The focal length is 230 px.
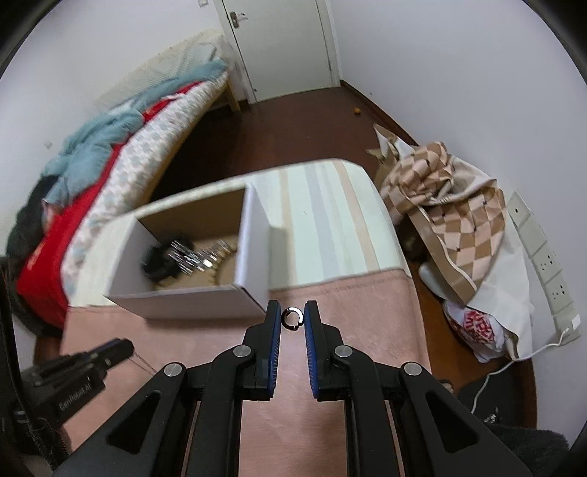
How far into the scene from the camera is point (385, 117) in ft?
3.891

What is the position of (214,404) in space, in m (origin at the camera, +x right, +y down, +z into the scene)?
(-0.020, 0.041, 0.047)

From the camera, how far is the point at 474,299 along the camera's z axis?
0.419 metres

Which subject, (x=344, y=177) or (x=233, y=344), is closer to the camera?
(x=233, y=344)

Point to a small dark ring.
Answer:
(292, 317)

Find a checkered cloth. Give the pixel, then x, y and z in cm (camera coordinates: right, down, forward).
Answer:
[451, 220], at (44.4, -8.1, 51.4)

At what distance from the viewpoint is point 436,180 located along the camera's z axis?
50.4 cm

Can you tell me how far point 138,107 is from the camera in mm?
1344

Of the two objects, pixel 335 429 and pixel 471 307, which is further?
pixel 471 307

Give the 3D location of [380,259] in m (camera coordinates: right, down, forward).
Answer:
(0.093, 0.011, 0.226)

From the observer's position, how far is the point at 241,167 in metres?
1.198

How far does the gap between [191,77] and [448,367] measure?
2143 millimetres

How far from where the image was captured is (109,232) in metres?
0.386

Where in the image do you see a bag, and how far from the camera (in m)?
(477, 326), 0.367 m

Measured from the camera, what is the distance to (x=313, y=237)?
0.858ft

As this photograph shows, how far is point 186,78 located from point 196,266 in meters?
1.756

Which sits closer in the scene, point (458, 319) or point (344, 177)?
point (344, 177)

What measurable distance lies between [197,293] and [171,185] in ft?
4.539

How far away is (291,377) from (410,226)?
1.784ft

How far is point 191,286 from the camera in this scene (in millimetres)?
258
